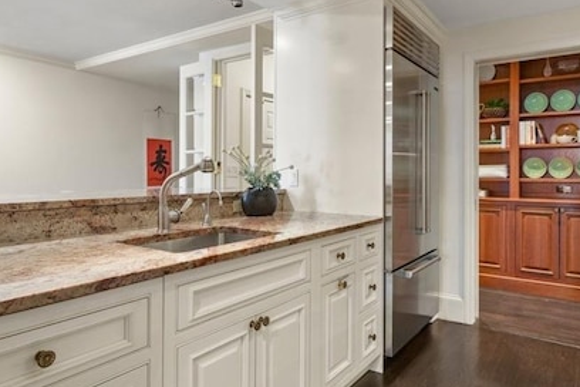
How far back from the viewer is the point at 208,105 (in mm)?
3762

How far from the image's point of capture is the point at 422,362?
8.31 feet

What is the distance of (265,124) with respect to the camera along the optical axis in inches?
132

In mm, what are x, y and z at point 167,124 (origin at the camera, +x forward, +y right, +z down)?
(5589, -1626, -933)

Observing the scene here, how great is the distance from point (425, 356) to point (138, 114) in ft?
14.3

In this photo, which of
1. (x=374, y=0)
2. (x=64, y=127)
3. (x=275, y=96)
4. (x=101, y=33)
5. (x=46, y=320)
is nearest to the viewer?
(x=46, y=320)

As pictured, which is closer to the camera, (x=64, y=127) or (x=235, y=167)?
(x=235, y=167)

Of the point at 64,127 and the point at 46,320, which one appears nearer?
the point at 46,320

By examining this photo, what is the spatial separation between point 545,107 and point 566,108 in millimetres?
183

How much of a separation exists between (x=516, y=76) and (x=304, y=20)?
2.44 m

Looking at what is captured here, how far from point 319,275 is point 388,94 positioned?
3.82 feet

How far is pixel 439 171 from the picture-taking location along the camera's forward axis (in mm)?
3209

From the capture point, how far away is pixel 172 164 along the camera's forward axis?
18.5ft

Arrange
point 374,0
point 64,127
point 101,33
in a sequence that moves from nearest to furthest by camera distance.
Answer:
point 374,0
point 101,33
point 64,127

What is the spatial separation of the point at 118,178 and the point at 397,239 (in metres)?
3.83

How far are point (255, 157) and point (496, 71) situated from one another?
8.97 feet

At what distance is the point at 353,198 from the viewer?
8.39 ft

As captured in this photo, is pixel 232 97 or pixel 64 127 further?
pixel 64 127

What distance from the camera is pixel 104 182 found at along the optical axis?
5.05 m

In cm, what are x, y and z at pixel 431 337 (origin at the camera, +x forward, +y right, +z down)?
(290, 100, 100)

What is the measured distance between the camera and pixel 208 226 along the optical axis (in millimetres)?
2102

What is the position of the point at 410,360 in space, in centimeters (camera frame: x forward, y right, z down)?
(256, 74, 102)

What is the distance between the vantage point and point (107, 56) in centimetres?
430
